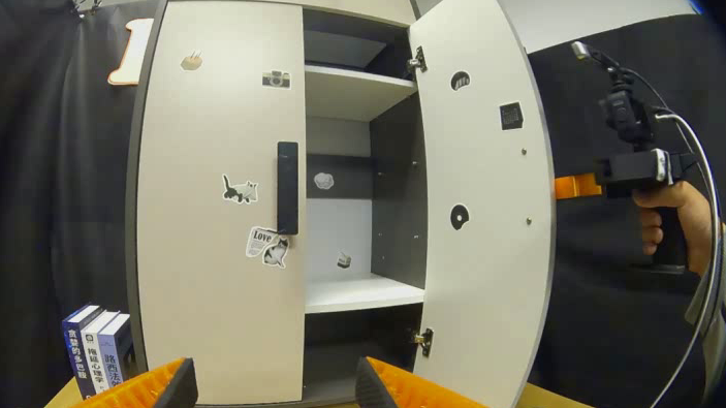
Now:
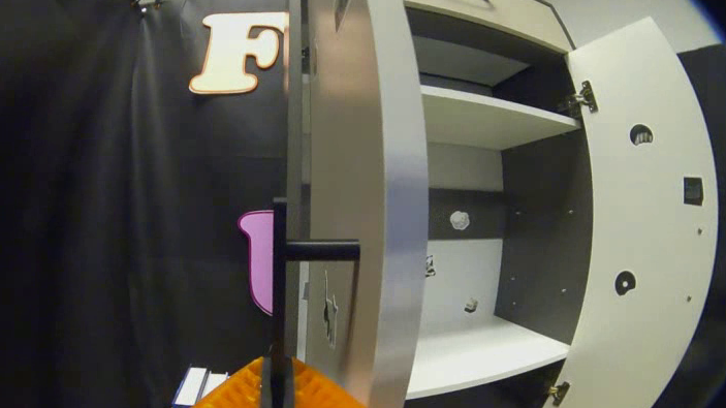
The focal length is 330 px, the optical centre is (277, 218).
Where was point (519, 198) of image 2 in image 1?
[384, 162]
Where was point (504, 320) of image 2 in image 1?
[378, 276]
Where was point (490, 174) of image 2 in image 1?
[359, 142]
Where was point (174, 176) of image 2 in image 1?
[91, 152]
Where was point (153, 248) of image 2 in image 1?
[72, 212]
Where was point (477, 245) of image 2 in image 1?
[345, 205]
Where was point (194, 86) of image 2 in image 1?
[111, 79]
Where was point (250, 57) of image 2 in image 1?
hidden
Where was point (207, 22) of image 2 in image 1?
[129, 26]
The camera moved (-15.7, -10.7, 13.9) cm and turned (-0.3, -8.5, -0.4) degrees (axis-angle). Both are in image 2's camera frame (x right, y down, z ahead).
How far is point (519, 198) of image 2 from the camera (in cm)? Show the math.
Same point in image 1: (384, 162)
Lens distortion: too large to triangulate
Depth ≈ 57.1 cm
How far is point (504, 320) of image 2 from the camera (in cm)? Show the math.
Same point in image 1: (378, 276)
Lens distortion: too large to triangulate
Depth ≈ 59.9 cm
